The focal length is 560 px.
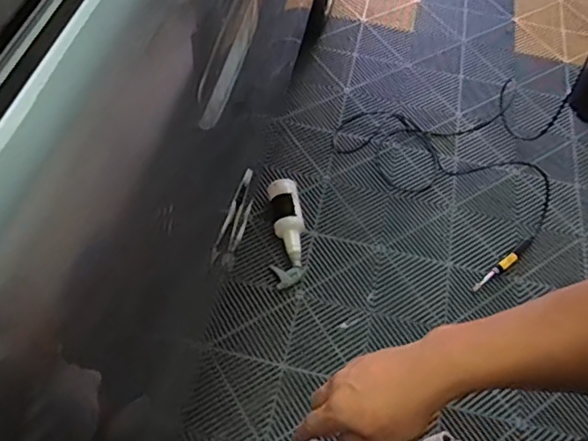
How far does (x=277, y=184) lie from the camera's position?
1.57 m

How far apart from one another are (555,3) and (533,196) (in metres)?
0.98

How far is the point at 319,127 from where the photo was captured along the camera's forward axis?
1704 mm

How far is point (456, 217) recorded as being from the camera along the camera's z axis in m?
1.59

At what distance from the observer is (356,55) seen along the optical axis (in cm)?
191.9

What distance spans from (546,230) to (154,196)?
3.561 ft

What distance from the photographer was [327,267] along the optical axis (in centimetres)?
151.7

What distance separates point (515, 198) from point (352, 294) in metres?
0.56

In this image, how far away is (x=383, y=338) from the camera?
1.44m

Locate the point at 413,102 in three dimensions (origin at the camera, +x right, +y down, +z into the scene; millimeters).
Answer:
(386, -382, 1809)

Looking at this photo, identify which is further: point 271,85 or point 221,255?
point 271,85

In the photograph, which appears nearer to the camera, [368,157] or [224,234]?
[224,234]

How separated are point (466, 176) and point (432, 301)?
405 mm

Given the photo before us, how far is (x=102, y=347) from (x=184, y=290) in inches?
9.10

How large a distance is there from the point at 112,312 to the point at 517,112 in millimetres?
1357

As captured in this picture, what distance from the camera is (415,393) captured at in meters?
0.46

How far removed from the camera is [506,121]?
174.8 cm

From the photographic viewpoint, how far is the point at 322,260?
1.52 metres

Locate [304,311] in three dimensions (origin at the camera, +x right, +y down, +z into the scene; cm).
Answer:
(2.5, 22.9, 144.9)

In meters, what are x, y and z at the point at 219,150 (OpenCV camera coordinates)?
(-0.206, -0.193, 1.556)
